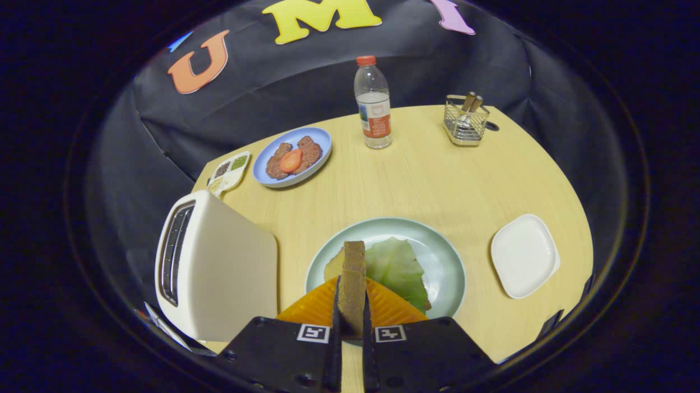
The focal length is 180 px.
* **the tomato slice @ 292,158 range from camera:** 0.395 m
* **estimated depth of the pale green plate @ 446,264:** 0.198 m
* **the small seasoning tray @ 230,172 or the white toaster @ 215,270 in front:** the white toaster
* **the leafy greens @ 396,268 distance from viewpoint:** 0.195 m
